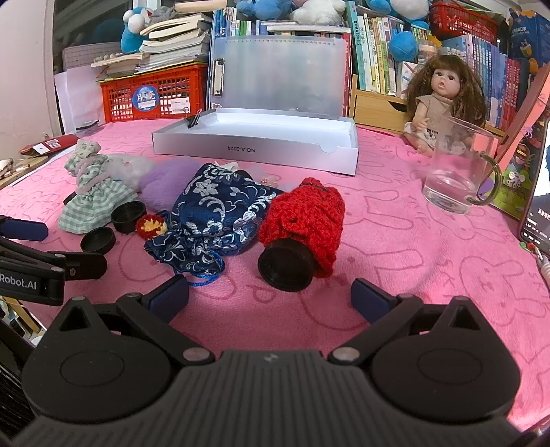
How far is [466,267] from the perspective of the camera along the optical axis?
0.171 m

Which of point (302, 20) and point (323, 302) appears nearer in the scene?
point (323, 302)

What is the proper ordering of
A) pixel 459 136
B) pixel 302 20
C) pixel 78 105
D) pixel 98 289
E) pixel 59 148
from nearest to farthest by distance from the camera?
pixel 98 289 < pixel 459 136 < pixel 59 148 < pixel 302 20 < pixel 78 105

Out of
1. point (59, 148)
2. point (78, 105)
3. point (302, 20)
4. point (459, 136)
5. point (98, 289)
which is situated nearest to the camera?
point (98, 289)

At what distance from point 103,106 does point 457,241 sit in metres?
0.944

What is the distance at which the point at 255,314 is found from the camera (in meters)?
0.142

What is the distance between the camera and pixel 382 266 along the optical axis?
0.177 meters

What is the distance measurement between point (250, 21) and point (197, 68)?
182 millimetres

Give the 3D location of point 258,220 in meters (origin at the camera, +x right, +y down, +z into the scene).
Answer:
(-0.009, 0.001, 0.173)

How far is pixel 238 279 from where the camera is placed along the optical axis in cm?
16.4

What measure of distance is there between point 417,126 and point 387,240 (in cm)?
35.1

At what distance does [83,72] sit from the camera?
1.705 feet

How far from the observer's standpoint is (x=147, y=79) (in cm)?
58.5

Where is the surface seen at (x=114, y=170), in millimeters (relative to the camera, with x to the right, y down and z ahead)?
(-163, -50, 226)

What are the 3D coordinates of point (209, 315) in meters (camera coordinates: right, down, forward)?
(-0.037, 0.057, 0.141)

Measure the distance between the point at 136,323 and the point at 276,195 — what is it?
0.444ft

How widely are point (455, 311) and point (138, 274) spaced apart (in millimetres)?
186

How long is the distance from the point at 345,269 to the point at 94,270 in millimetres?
179

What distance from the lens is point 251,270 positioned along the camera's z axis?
0.562 feet

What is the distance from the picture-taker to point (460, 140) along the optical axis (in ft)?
0.700

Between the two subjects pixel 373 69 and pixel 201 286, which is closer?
pixel 201 286

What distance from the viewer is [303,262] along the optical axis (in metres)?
0.141

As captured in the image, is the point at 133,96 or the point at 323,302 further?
the point at 133,96
